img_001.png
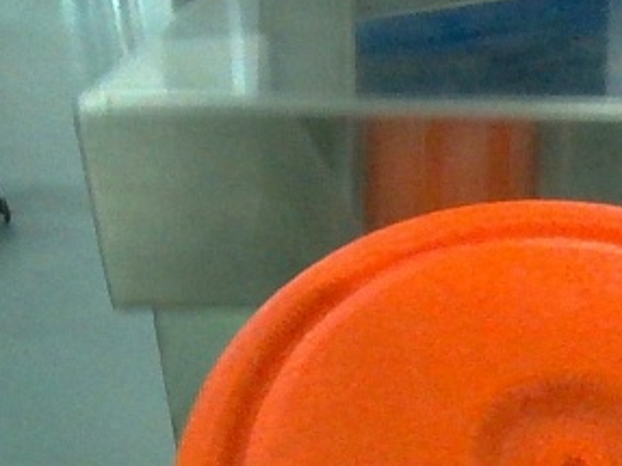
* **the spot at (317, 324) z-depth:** 6cm
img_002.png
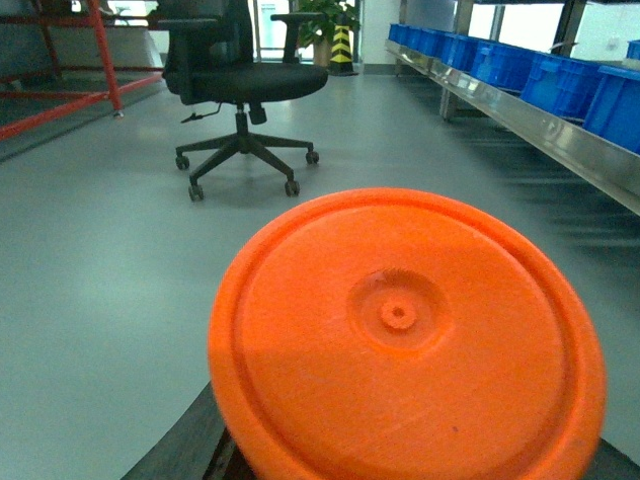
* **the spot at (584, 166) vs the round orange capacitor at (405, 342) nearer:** the round orange capacitor at (405, 342)
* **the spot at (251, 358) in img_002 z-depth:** 6cm
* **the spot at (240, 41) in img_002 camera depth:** 172cm
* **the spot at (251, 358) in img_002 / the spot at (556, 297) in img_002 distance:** 5cm
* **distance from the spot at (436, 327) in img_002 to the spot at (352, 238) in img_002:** 2cm
